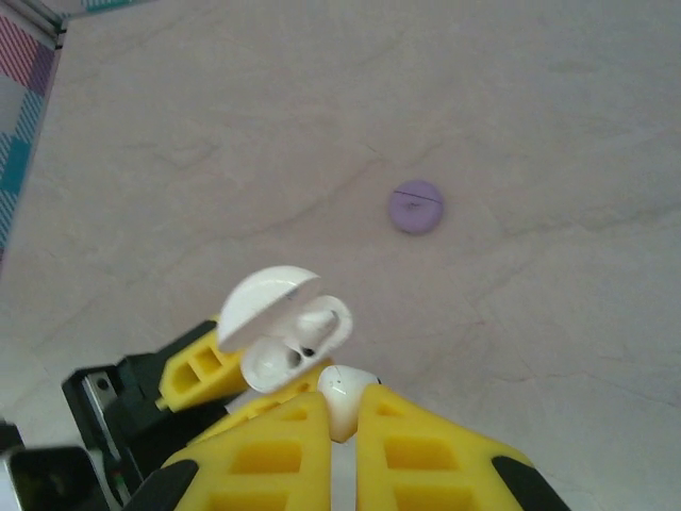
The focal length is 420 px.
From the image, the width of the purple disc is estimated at 2.0 inches.
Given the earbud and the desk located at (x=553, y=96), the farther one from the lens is the desk.
